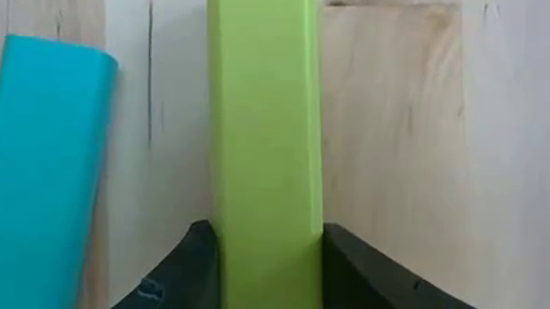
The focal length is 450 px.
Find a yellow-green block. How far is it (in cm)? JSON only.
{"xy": [261, 3], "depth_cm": 9.2}
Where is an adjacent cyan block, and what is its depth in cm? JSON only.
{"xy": [44, 151], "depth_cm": 9.4}
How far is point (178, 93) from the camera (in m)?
0.11
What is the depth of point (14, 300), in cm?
9.4
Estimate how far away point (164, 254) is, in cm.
10.8
